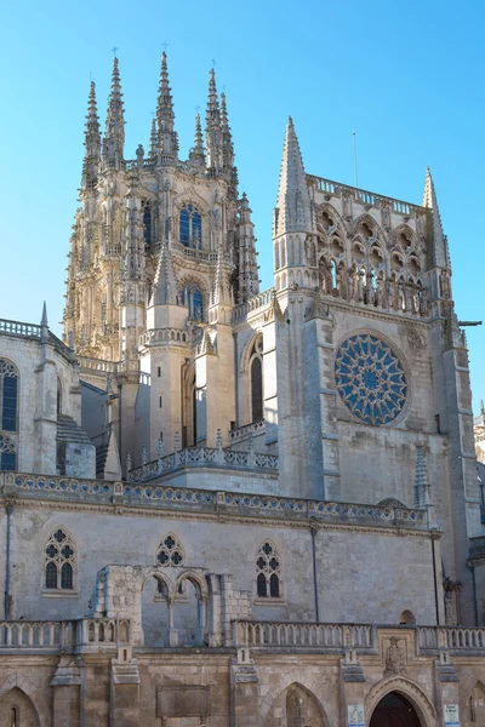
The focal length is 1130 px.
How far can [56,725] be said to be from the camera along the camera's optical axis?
2522 cm

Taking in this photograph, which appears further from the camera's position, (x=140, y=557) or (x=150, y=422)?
(x=150, y=422)

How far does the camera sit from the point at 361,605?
37.8m

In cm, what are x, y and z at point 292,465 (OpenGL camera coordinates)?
(201, -409, -4512)

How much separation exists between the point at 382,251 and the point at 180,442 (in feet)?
42.5

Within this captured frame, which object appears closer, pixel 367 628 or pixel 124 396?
pixel 367 628

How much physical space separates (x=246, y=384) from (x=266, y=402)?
3.51 m

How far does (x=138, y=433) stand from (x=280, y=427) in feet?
36.1

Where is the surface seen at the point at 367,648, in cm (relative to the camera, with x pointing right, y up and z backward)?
(326, -741, -2936)

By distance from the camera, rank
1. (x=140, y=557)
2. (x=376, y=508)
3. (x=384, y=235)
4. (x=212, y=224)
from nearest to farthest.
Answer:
1. (x=140, y=557)
2. (x=376, y=508)
3. (x=384, y=235)
4. (x=212, y=224)

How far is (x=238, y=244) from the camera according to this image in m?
72.6

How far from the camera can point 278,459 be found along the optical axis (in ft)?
148

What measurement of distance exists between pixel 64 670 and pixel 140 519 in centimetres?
873

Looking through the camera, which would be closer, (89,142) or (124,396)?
(124,396)

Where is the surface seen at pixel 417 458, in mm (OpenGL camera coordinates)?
(6707, -3643, -43312)

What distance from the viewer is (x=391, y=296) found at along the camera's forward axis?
51.5m

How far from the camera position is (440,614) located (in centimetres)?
3969

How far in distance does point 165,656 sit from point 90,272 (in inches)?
1856

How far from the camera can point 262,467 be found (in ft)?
147

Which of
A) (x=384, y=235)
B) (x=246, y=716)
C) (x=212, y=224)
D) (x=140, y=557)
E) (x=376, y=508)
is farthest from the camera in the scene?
(x=212, y=224)

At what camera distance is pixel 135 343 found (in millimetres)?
61938

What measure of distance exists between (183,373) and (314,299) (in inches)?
355

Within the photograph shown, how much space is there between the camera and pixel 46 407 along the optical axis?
43.4 metres
